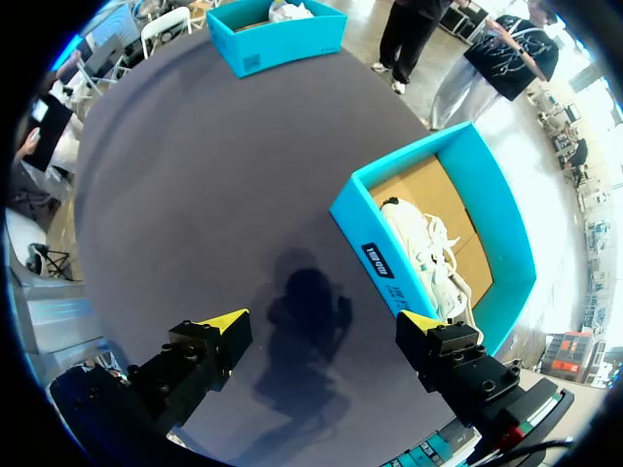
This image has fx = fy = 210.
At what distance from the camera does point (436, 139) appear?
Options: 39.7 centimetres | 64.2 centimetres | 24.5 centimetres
24.5 centimetres
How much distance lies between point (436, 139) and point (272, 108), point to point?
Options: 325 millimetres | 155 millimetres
325 millimetres
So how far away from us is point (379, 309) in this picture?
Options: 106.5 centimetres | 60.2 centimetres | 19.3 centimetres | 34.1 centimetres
34.1 centimetres
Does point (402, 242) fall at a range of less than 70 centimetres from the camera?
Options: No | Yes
Yes
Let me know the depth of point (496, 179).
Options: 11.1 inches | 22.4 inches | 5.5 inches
11.1 inches
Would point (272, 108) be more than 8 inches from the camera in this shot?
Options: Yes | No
Yes
